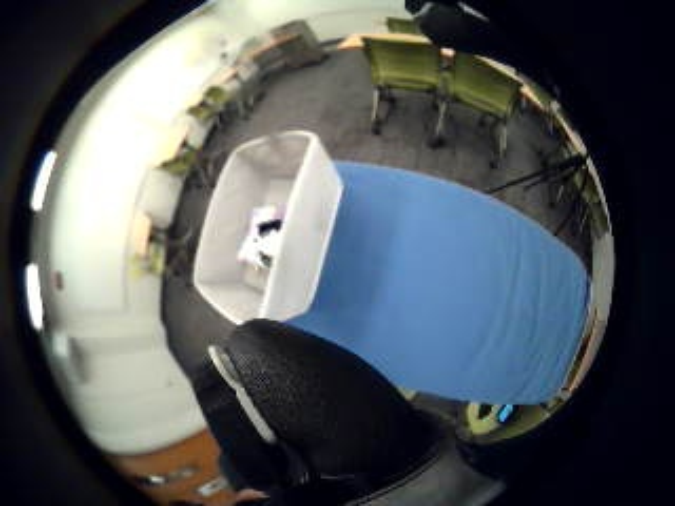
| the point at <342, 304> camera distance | 35.7 centimetres |
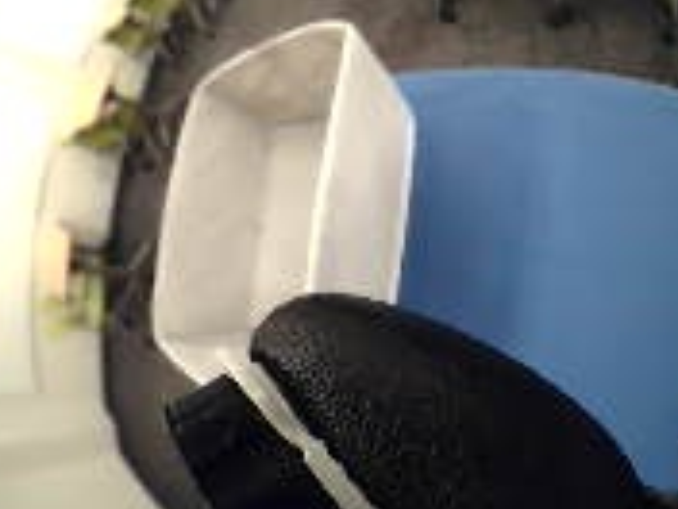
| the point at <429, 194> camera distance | 34.5 centimetres |
